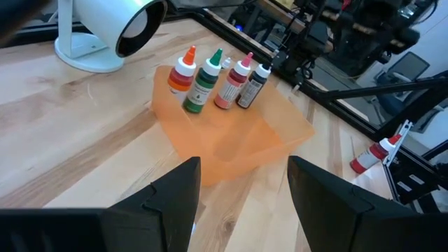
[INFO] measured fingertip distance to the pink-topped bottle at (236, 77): 32.0 centimeters.
